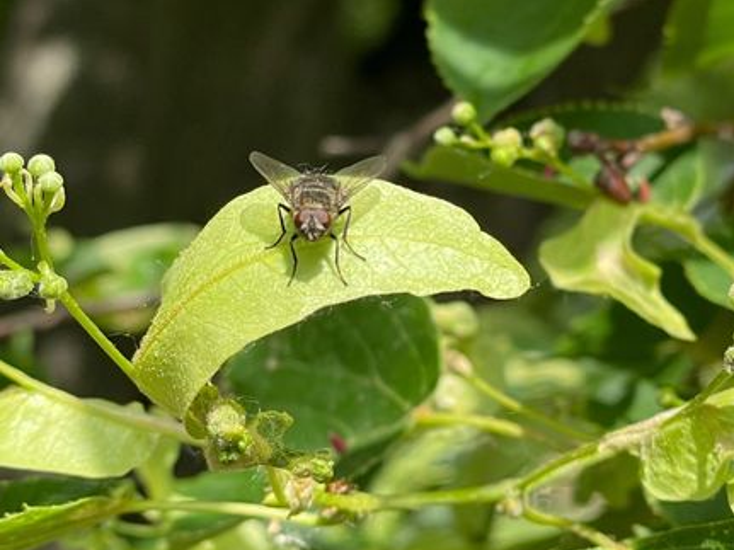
Q: At what distance from the camera does the lime tree leaf @ (268,300) appear in centimeters? No need to be exact. Spell it out.
A: Fifteen centimetres.
Q: At what distance from the camera does the cluster of buds @ (503,138) appear in centimeters? No need to be exact. Spell it out.
A: Nineteen centimetres.
Q: At what distance from the camera does the fly @ (315,200) appear in centimeters? No need to be exact. Spell it out.
A: Sixteen centimetres.
Q: Report the longest visible dimension of the cluster of buds @ (503,138). Answer in centimeters. No need to be exact. Spell it out.
A: One centimetre.
